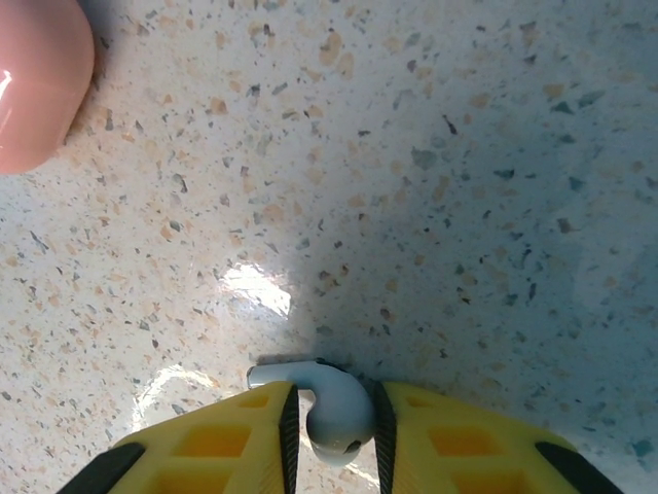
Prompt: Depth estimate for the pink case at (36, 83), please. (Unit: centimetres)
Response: The camera is 7.4 cm from the pink case at (36, 83).

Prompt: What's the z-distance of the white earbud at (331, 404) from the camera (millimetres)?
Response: Depth: 85 mm.

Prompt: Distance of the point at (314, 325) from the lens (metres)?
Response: About 0.091 m.

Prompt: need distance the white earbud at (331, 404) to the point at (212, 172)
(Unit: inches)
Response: I get 2.2 in.

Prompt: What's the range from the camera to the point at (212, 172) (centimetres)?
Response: Around 8.7 cm.

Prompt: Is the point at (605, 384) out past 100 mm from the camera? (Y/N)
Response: N

